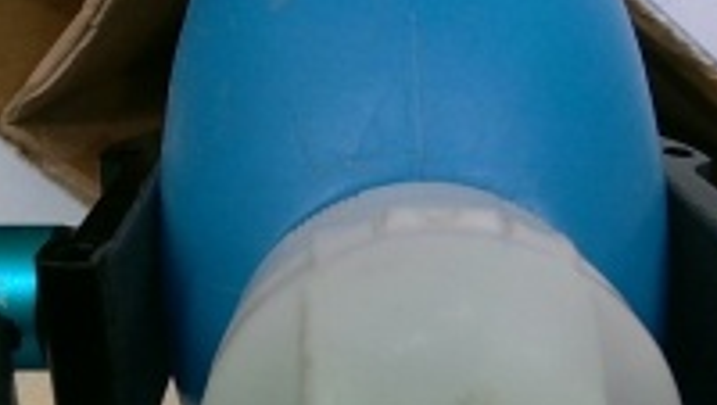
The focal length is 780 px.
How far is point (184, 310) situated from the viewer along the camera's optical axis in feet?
0.29

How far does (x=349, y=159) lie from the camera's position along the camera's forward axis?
79mm

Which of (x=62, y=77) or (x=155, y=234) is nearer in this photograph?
(x=155, y=234)

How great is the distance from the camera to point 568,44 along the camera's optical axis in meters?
0.09

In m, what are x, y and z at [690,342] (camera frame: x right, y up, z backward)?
(0.038, -0.016, -0.090)

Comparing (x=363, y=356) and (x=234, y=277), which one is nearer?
(x=363, y=356)

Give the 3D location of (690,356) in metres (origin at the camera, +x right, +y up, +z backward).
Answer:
(0.038, -0.017, -0.091)

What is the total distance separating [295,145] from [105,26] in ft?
0.29

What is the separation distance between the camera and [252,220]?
82 mm

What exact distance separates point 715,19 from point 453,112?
26.2cm

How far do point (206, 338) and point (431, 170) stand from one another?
0.03m

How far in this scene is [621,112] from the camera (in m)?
0.09

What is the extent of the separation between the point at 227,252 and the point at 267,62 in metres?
0.02

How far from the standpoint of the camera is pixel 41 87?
0.15 m

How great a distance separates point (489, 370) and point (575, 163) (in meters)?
0.04

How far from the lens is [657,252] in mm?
91

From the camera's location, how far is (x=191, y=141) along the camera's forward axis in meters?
0.09

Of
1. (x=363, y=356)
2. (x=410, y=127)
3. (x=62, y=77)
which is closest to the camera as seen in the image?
(x=363, y=356)

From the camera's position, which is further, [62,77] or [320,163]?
[62,77]

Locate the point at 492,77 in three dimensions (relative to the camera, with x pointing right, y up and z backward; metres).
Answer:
(0.014, 0.013, -0.082)

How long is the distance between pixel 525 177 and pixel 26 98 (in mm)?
106

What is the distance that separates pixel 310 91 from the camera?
8.2 centimetres

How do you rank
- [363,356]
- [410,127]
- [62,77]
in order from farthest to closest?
[62,77] > [410,127] > [363,356]
